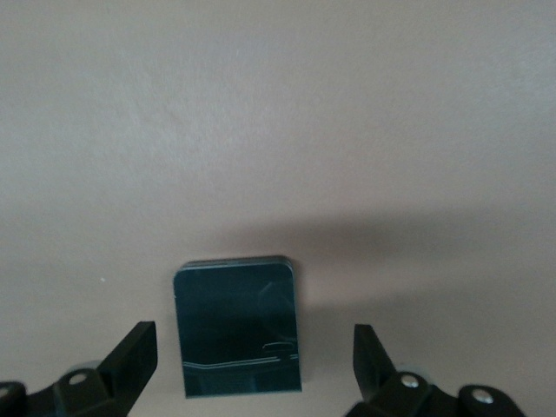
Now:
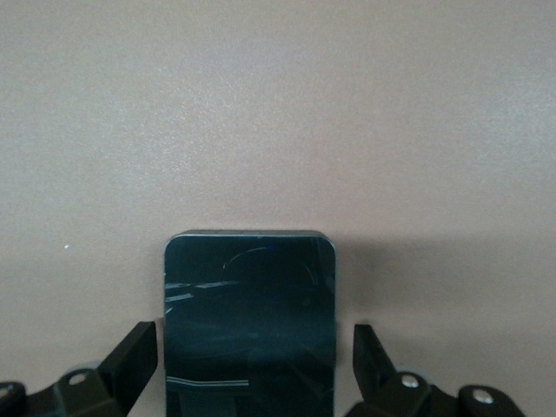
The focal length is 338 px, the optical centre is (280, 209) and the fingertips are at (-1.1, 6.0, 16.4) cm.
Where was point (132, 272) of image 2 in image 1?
[151, 294]
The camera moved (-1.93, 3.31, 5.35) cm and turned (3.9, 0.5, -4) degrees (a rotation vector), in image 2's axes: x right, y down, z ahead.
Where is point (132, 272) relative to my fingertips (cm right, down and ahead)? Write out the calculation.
In image 1: (151, 294)
Lens distortion: small
Without the rotation = (151, 294) rotated by (-3.9, -0.5, 4) degrees = (139, 310)
Shift in y = 310 − 272 = 38 px
Pixels from centre = 310 − 209 = 101 px
Depth = (focal length × move down − pixels from centre × move ahead) / shift = (338 × 3.31 − 101 × 5.35) / 38 = (1118.78 − 540.35) / 38 = 578.43 / 38 = 15.2 cm
Right of the camera = (x − centre x) × depth / focal length = (132 − 280) × 15.2 / 338 = -6.7 cm
Down from the camera = (y − centre y) × depth / focal length = (272 − 209) × 15.2 / 338 = 2.8 cm
From the fingertips = (right, down, depth) − fingertips = (-6.7, 2.8, 15.2) − (-1.1, 6.0, 16.4) = (-5.6, -3.2, -1.2) cm
Would closing now pinch that exact spot? no
